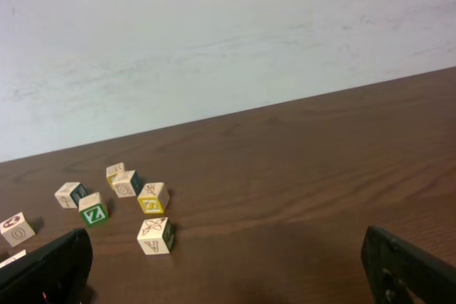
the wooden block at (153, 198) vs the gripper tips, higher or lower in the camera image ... Higher.
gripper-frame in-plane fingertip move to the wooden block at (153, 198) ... Left by 3.6 inches, then down by 5.5 inches.
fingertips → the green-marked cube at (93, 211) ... 13.0 inches.
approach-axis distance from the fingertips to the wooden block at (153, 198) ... 9.2 inches.
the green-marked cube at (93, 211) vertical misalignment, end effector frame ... Down by 6.2 inches.
